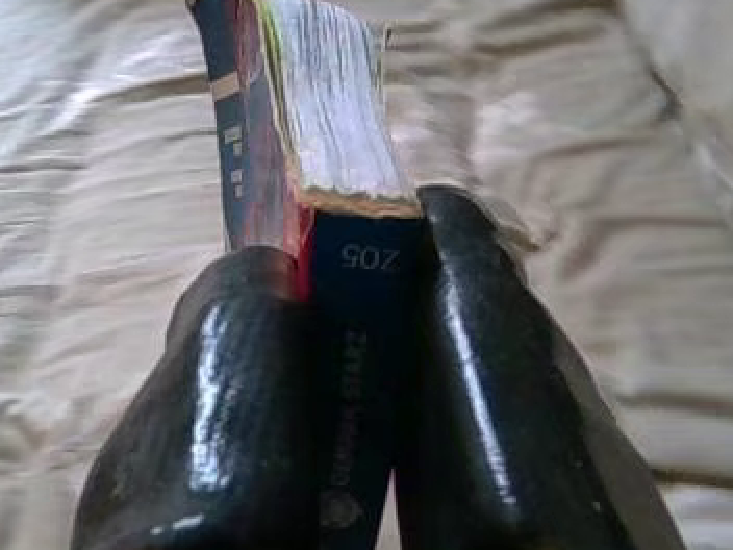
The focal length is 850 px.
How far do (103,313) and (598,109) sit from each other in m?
0.341

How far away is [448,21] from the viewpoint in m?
0.651

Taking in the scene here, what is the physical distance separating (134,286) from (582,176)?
10.83 inches

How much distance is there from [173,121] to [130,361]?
23.4cm

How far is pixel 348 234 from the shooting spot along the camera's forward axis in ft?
0.252

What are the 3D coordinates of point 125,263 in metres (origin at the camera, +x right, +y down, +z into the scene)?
(-0.147, -0.007, 0.495)

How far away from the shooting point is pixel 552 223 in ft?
1.591

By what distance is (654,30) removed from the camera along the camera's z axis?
1.817 feet

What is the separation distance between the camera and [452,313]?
7.1 cm

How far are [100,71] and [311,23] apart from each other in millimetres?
601

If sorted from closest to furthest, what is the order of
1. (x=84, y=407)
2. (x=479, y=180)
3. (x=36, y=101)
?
(x=84, y=407) < (x=479, y=180) < (x=36, y=101)

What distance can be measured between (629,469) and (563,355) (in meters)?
0.011

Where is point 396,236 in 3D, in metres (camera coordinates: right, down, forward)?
(0.003, -0.003, 0.077)

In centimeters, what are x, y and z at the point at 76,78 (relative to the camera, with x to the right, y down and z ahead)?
(-23.5, -15.8, 66.1)

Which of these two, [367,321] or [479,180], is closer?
[367,321]

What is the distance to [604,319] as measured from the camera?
16.70 inches

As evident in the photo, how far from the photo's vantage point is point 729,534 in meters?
0.330

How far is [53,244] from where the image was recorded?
515mm

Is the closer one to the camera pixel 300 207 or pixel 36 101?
pixel 300 207

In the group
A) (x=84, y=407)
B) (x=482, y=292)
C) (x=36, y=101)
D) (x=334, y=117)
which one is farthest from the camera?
(x=36, y=101)

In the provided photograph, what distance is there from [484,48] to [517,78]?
0.043 metres

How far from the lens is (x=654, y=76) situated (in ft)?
1.887
